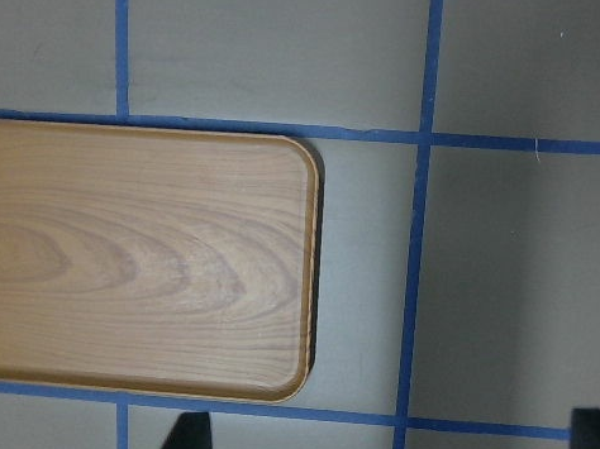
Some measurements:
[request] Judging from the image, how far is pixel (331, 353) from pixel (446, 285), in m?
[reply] 0.113 m
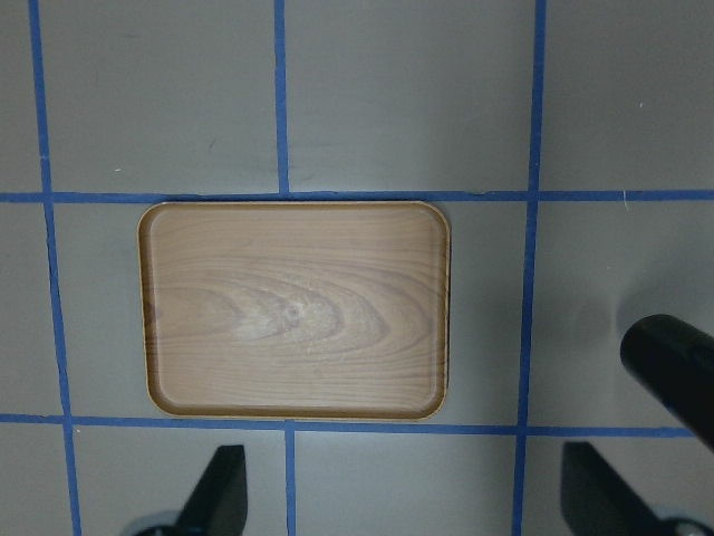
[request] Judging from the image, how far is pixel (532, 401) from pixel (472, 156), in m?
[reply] 0.256 m
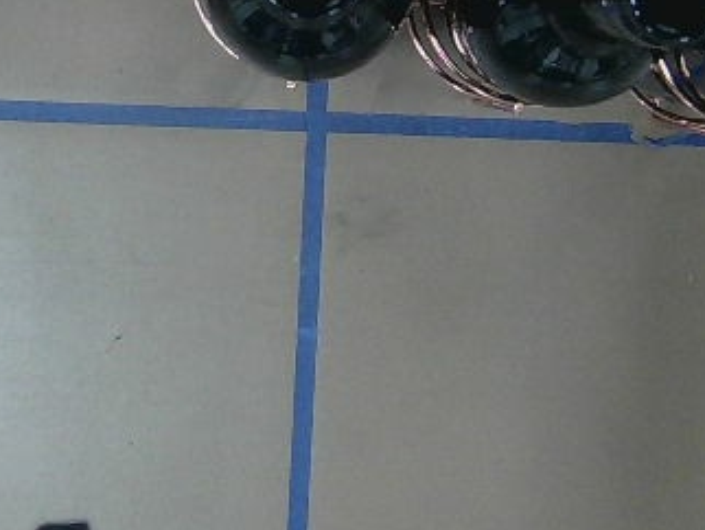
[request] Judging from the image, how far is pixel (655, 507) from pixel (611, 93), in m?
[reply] 0.271 m
